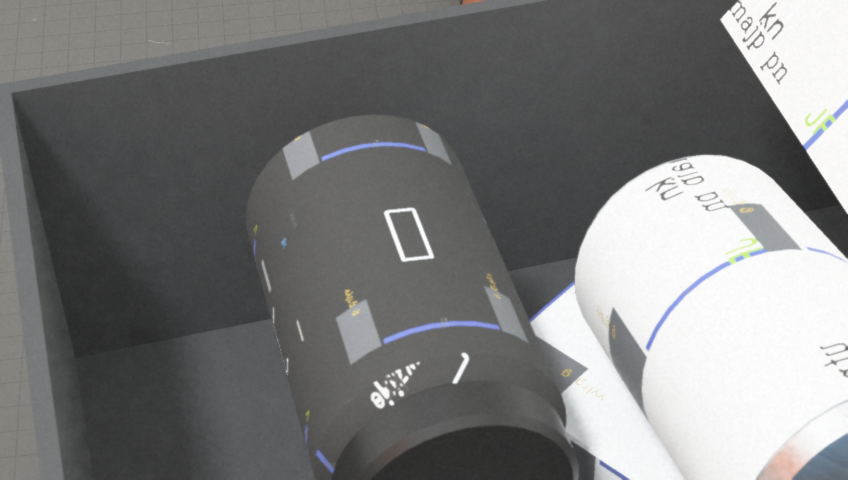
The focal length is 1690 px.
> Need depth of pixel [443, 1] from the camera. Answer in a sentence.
I'd estimate 73.4 cm.
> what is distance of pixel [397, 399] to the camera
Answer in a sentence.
Pixel [397, 399] sits about 41.3 cm away.
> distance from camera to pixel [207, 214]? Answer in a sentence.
The depth is 55.4 cm.
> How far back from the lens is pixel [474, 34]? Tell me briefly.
Somewhere near 53.2 cm.
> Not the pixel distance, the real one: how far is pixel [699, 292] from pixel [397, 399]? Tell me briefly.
Estimated: 7.8 cm.
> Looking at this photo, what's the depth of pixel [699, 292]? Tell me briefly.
Estimated at 41.3 cm.
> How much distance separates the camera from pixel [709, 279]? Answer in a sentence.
That's 41.4 cm.
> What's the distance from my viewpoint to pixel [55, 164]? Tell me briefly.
Roughly 52.5 cm from the viewpoint.
